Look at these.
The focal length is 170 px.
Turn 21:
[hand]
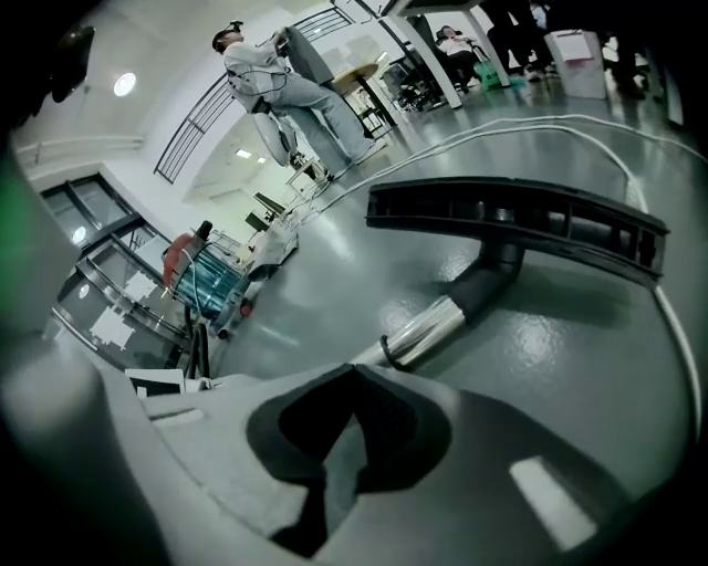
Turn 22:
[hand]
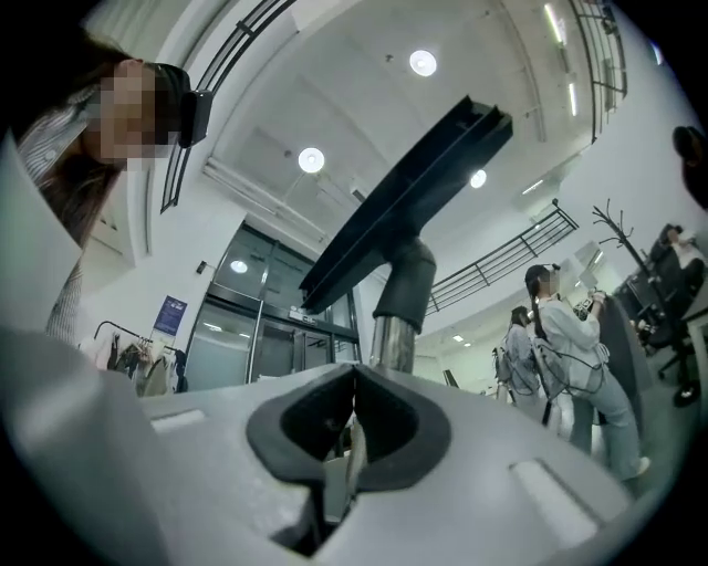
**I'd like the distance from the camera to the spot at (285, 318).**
117.2 inches

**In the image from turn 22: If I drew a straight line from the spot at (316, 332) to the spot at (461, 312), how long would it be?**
144.6 inches

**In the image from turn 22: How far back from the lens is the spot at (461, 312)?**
154.1 inches

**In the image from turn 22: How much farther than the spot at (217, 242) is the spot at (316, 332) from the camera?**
42.5 inches

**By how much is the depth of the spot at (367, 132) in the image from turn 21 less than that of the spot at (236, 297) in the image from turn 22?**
28.4 inches

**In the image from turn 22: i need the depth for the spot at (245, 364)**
83.0 inches

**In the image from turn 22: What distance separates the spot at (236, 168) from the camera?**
122.1 inches

